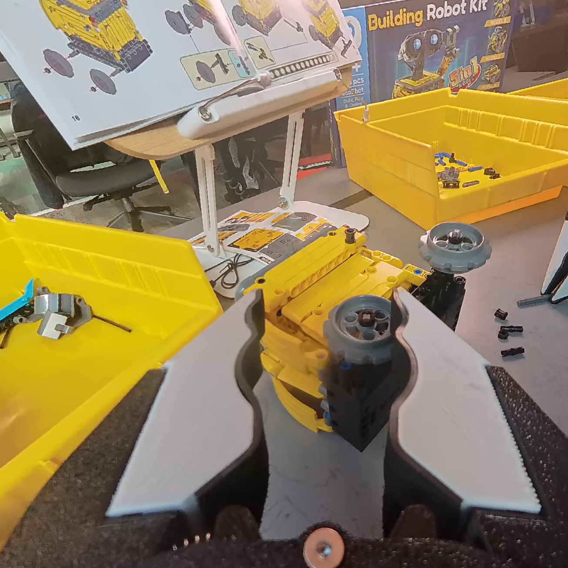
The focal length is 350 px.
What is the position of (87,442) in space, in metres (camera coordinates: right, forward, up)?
(-0.040, 0.076, -0.034)

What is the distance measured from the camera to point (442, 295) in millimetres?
192

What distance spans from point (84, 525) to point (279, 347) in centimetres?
13.1

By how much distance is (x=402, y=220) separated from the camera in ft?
1.51

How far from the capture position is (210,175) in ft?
1.23

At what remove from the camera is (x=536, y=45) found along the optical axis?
30.32 inches

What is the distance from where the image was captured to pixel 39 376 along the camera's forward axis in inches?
13.09

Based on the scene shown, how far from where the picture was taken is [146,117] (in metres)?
0.29

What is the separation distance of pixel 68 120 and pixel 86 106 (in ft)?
0.05

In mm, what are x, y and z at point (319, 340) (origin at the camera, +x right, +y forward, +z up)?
(21, 187, -33)

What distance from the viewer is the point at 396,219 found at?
46.8 cm

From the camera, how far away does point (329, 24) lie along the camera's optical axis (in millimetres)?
432

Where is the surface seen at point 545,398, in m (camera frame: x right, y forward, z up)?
(0.174, 0.200, -0.077)

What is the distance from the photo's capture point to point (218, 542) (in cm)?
5.0
